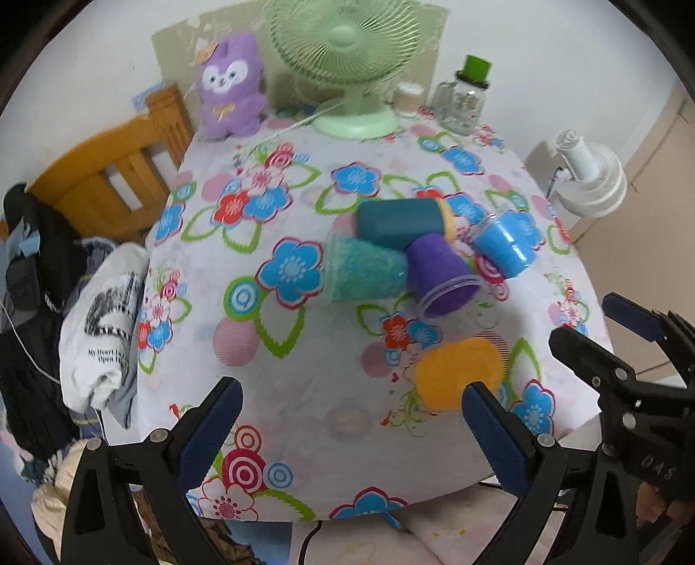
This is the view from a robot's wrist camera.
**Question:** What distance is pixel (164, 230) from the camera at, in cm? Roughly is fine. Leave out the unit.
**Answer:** 33

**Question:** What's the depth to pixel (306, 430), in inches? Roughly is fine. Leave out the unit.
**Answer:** 10

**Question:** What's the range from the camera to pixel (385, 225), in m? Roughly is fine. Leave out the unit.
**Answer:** 0.28

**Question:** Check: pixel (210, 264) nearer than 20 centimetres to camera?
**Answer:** No.

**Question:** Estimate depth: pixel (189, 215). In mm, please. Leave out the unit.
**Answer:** 343

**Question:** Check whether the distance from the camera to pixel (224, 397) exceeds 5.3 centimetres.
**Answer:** Yes.

